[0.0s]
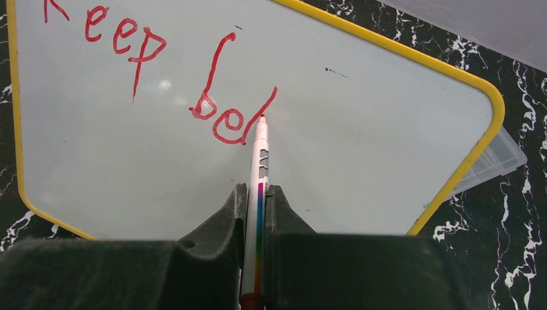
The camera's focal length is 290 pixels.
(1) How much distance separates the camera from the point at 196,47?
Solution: 0.199 m.
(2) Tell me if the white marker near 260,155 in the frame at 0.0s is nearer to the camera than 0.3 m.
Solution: Yes.
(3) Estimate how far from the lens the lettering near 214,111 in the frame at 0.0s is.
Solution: 0.214 m.
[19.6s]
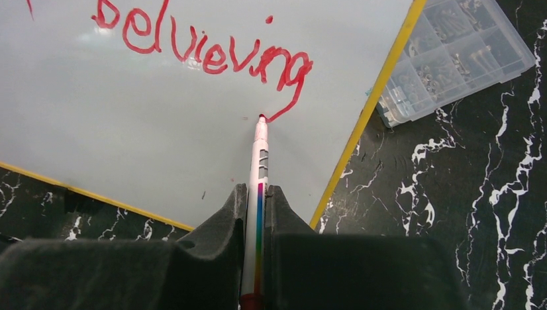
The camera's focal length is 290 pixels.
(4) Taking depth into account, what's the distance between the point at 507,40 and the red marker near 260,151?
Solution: 0.386 m.
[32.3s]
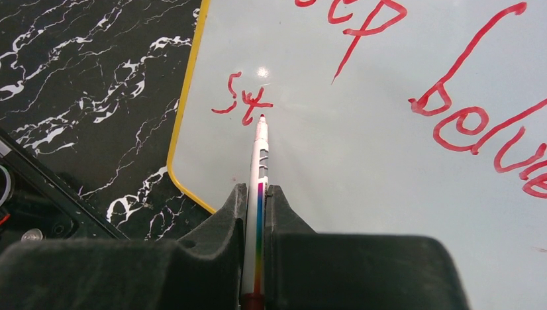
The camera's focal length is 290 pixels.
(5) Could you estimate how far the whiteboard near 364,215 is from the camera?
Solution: 0.210 m.
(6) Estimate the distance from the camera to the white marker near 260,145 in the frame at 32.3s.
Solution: 0.170 m.
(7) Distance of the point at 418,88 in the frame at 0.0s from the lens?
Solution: 0.179 m.
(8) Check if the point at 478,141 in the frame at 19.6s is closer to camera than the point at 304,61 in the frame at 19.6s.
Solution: No.
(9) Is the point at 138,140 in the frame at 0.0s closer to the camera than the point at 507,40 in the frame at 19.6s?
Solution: Yes.
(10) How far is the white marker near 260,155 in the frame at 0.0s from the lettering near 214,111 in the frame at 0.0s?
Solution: 0.070 m.
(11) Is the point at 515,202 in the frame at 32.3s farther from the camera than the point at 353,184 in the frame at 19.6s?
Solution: No.
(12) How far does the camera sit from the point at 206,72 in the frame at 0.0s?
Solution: 0.204 m.
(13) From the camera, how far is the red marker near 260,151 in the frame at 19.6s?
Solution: 0.162 m.
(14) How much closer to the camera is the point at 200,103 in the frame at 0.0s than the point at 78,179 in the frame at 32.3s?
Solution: 0.103 m.
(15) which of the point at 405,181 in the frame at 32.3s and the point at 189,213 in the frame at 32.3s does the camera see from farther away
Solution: The point at 189,213 in the frame at 32.3s.
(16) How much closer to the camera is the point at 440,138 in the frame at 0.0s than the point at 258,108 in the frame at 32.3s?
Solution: 0.030 m.
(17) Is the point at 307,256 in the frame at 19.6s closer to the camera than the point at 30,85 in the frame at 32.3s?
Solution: Yes.
